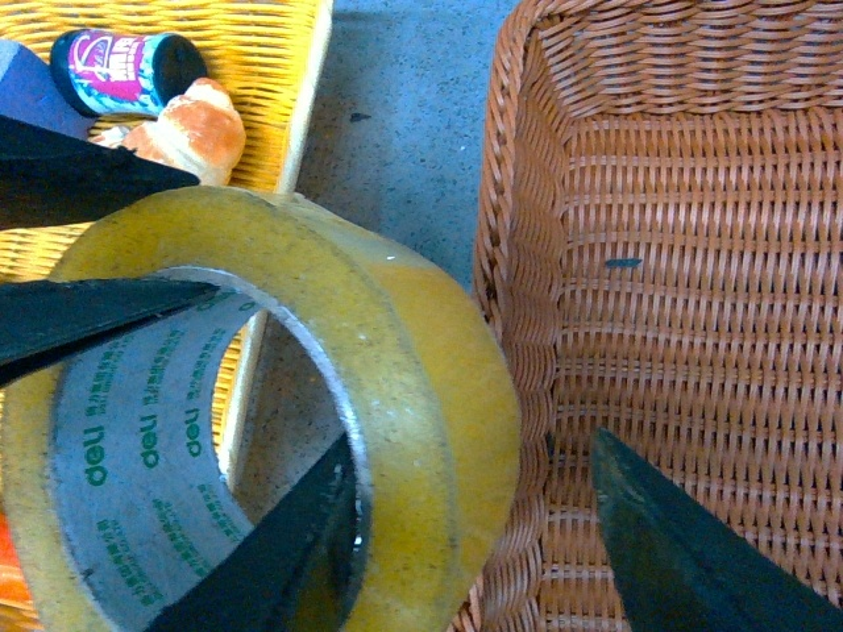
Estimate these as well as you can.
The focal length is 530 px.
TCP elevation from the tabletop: 7 inches
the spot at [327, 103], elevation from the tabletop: 0 inches
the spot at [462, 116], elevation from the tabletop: 0 inches
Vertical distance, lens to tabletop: 11 inches
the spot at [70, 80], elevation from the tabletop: 2 inches
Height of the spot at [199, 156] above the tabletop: 2 inches
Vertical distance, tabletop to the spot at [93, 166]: 7 inches
